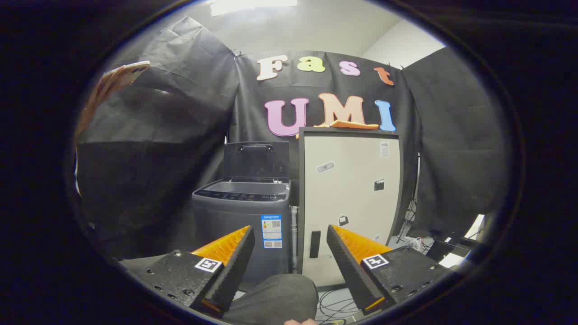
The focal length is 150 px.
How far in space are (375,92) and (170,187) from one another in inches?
57.94

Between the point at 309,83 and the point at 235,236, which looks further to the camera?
the point at 309,83

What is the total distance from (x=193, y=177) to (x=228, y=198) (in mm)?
345

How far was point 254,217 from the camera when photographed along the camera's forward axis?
0.427 metres

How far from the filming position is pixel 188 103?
1.635 ft

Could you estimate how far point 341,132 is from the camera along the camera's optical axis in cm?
41.1

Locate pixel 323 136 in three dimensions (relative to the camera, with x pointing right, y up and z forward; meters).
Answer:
(0.090, 0.105, 0.416)

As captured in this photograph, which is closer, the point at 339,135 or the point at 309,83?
the point at 339,135

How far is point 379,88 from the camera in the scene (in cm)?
87.9

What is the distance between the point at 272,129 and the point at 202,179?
57.9 cm

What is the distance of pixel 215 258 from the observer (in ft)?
0.239

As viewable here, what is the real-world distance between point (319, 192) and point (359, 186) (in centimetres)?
13.2

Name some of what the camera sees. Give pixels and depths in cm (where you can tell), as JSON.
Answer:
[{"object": "pale cabinet", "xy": [349, 198], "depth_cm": 43.0}, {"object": "orange cloth", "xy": [349, 124], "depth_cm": 39.9}, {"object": "grey trouser knee", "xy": [275, 295]}, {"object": "grey washing machine", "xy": [241, 222], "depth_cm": 42.5}]

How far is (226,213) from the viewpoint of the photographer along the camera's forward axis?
429 mm

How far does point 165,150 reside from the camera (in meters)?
0.436

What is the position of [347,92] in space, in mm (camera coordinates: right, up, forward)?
(402, 635, 889)

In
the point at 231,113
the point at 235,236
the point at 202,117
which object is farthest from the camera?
the point at 231,113

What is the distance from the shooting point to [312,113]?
0.916 metres
